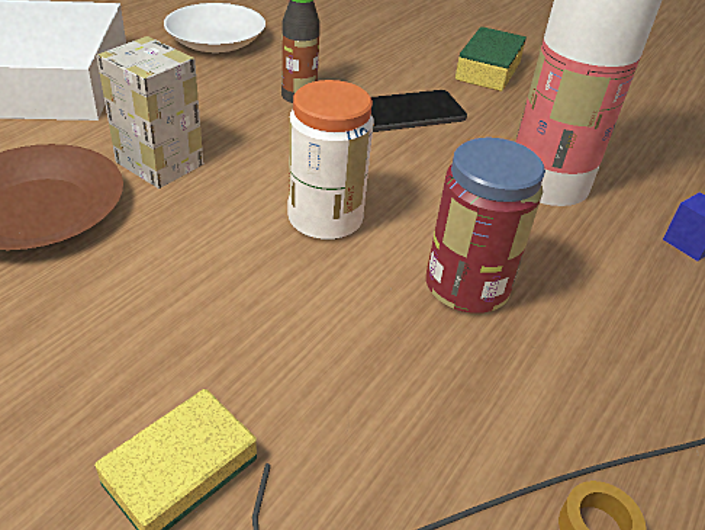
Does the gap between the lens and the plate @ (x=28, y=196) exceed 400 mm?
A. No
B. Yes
B. Yes

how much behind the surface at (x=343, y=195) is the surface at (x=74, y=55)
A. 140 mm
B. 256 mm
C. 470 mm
A. 140 mm

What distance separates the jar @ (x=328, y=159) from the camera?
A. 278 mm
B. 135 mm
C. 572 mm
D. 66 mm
C. 572 mm

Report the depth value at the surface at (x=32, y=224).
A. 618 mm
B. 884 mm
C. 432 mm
A. 618 mm

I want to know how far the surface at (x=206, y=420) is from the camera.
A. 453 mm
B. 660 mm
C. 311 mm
A. 453 mm

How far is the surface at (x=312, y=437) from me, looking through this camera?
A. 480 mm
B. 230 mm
A. 480 mm

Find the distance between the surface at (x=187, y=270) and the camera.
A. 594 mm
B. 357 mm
A. 594 mm

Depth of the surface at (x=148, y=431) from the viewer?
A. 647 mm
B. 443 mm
B. 443 mm

